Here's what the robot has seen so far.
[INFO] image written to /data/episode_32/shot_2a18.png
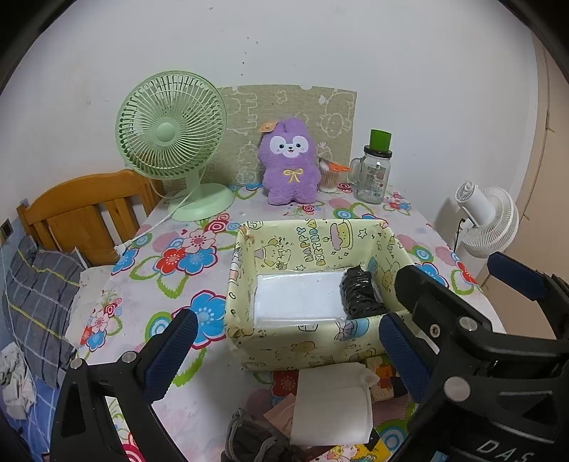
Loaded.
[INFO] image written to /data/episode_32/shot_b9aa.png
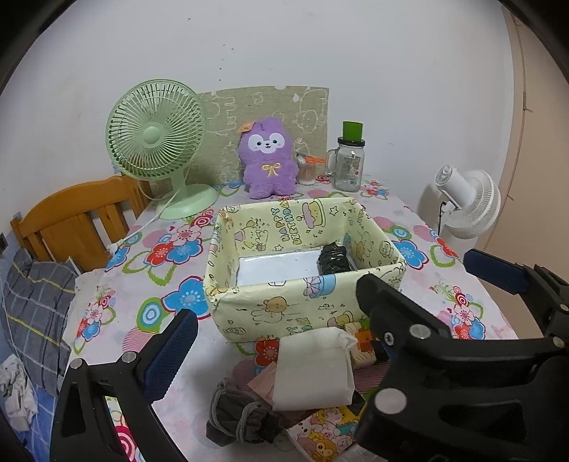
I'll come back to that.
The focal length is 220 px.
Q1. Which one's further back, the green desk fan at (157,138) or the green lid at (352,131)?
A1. green lid

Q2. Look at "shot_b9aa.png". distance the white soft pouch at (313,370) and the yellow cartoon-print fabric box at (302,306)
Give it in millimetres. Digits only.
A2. 61

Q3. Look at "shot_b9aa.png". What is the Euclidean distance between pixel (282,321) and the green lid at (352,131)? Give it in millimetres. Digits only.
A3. 472

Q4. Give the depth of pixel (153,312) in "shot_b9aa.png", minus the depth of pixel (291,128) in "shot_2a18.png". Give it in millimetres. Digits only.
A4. -218

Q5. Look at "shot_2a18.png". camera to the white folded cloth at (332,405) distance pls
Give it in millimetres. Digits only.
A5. 157

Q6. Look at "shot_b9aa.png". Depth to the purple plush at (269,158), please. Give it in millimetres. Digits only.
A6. 491

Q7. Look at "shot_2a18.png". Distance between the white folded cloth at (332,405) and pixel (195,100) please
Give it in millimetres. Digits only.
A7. 452

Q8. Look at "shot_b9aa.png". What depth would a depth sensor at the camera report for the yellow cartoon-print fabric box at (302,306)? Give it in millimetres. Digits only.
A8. 194

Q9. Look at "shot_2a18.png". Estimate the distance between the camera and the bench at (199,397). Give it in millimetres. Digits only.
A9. 185

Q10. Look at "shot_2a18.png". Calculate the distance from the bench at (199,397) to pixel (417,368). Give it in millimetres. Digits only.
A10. 224

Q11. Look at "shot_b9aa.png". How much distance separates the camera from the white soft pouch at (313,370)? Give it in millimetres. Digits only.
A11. 175

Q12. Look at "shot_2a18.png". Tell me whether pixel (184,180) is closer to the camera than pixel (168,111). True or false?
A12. False.

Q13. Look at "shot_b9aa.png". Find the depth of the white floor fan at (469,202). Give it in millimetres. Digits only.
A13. 565

